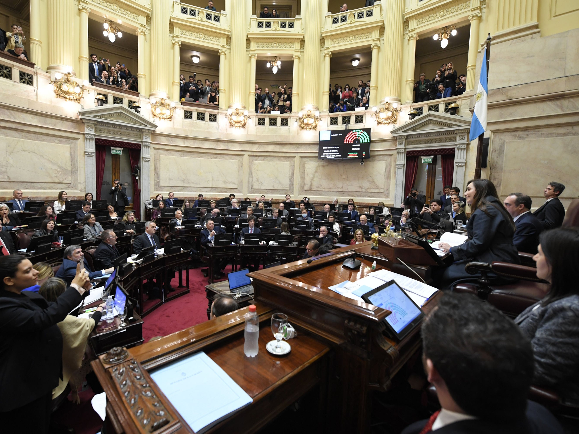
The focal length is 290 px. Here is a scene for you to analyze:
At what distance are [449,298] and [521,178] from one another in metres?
6.85

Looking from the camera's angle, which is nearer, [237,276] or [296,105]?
[237,276]

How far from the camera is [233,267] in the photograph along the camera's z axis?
7.42 meters

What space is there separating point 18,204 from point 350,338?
10759 millimetres

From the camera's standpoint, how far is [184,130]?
13.3m

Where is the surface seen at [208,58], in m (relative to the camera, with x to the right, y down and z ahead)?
(-4.62, -8.97, 16.22)

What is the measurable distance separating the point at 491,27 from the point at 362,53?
944 cm

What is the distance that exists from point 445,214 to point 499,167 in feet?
4.82

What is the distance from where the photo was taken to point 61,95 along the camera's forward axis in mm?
10183

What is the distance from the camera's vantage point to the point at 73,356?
2495 mm

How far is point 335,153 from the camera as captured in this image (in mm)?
13502

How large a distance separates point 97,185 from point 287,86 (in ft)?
37.1

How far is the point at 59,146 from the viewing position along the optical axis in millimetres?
10232

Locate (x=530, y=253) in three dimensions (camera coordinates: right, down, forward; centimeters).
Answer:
(286, 43, 355)

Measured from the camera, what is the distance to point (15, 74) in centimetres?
914

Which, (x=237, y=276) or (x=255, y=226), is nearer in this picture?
(x=237, y=276)

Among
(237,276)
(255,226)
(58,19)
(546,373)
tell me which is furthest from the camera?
(58,19)

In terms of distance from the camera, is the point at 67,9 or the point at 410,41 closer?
the point at 67,9

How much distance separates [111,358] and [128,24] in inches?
612

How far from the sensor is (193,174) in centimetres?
1371

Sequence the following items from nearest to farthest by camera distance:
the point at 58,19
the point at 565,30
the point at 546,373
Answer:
1. the point at 546,373
2. the point at 565,30
3. the point at 58,19

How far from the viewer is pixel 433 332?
0.88m

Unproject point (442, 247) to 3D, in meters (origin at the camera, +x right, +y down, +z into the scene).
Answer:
(1.61, 0.33, 3.11)
